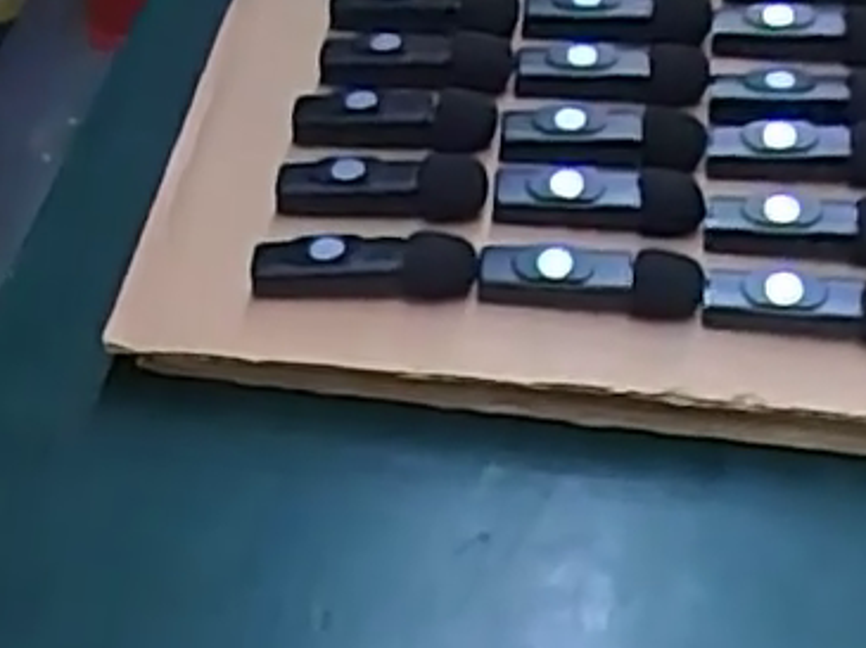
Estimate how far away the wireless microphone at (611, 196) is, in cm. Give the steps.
Edge pixels: (494, 189), (704, 208)
True span parallel to the image plane: about 6.5 cm
Span in the image = sqrt((704 - 494)^2 + (208 - 189)^2) = 211 px
Focal length: about 1390 px
Depth = focal length * true span / span in the image = 1390 * 6.5 / 211 = 42.8 cm
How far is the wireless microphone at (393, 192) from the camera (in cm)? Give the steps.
Edge pixels: (275, 188), (487, 188)
True span parallel to the image plane: about 6.6 cm
Span in the image = 487 - 275 = 212 px
Depth = focal length * true span / span in the image = 1390 * 6.6 / 212 = 43.3 cm
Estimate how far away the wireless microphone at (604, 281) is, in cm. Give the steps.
Edge pixels: (478, 272), (703, 287)
True span parallel to the image plane: about 6.5 cm
Span in the image = sqrt((703 - 478)^2 + (287 - 272)^2) = 225 px
Depth = focal length * true span / span in the image = 1390 * 6.5 / 225 = 40.2 cm
